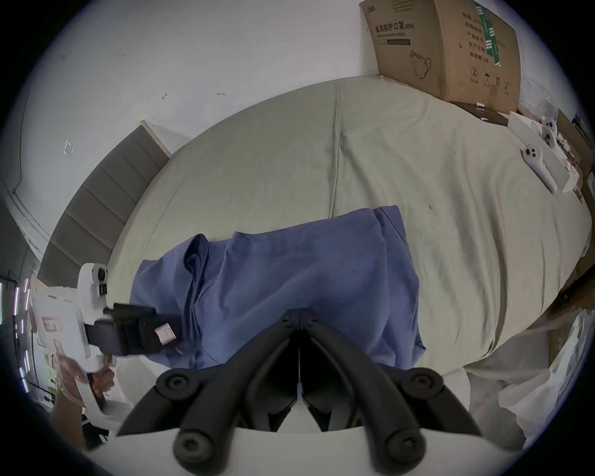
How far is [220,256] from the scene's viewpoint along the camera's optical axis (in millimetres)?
223

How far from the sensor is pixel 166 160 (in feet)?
3.086

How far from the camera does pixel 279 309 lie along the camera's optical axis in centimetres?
15.3

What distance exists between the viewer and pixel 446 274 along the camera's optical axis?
0.418ft

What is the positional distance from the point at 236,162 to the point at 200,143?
541mm

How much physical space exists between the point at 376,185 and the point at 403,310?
15.6 cm

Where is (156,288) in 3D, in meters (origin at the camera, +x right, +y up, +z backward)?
(-0.216, -0.077, -0.206)

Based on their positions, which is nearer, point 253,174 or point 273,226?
point 273,226

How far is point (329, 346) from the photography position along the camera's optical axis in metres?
0.066

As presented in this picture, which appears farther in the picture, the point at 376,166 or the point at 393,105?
the point at 393,105

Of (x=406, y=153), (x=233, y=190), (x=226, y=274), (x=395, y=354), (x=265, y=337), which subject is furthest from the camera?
(x=233, y=190)

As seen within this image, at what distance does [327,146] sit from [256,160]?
0.505 ft

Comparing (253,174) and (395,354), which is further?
(253,174)

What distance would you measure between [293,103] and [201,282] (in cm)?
67.5

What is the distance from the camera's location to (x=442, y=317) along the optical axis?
0.363ft

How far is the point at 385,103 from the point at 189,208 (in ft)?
1.884

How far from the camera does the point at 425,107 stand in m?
0.297

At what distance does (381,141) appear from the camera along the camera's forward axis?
0.848 ft

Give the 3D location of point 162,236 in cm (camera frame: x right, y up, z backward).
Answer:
(-32.4, 0.4, -34.2)

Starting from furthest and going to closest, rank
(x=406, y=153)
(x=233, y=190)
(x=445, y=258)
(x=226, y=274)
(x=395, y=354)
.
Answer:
1. (x=233, y=190)
2. (x=406, y=153)
3. (x=226, y=274)
4. (x=445, y=258)
5. (x=395, y=354)

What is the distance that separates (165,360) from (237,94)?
3.863ft

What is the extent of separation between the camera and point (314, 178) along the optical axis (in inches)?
10.08

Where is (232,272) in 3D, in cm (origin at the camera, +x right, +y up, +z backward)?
(-7.5, -3.9, -19.3)
